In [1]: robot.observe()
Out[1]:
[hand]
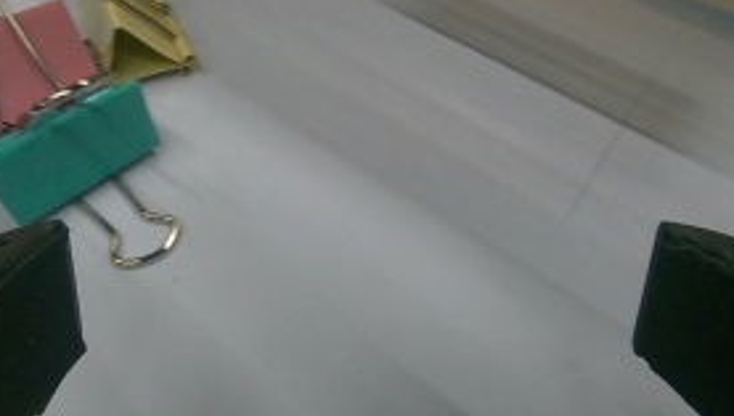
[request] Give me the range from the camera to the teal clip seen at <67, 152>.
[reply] About 13.1 centimeters.
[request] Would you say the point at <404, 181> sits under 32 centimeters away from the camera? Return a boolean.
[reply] True
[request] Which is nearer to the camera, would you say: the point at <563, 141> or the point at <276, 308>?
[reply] The point at <276, 308>.
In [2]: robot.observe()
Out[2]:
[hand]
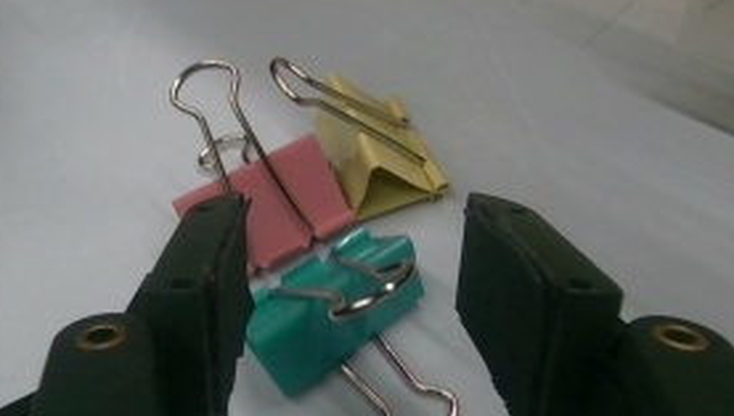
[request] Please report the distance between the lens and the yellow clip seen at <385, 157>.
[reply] About 15.2 centimeters.
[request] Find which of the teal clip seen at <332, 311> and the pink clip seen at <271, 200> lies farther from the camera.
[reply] The pink clip.
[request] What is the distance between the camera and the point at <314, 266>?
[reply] About 13.6 centimeters.
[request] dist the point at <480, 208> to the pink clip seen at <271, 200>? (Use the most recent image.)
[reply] About 6.7 centimeters.
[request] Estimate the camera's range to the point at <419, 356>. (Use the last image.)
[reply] About 13.6 centimeters.
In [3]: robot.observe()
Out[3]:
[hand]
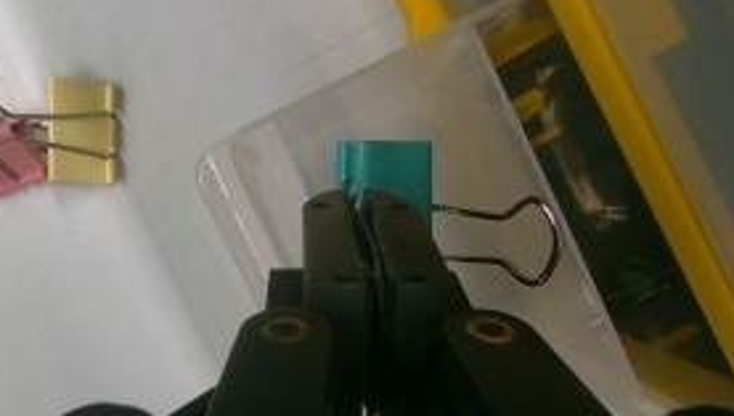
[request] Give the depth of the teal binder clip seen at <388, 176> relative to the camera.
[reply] About 13.2 centimeters.
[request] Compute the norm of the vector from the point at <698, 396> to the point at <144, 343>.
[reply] About 20.0 centimeters.
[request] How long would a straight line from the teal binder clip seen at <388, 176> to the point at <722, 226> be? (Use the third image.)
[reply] About 7.2 centimeters.
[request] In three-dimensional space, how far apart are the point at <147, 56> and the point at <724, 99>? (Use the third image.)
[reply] About 20.5 centimeters.
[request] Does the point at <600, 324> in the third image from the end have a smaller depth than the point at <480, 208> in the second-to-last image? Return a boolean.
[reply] False
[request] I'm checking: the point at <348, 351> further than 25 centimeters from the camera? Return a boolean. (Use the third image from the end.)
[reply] False
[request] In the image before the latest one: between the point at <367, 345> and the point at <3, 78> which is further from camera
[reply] The point at <3, 78>.
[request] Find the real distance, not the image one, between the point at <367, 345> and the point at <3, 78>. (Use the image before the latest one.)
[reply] About 18.7 centimeters.
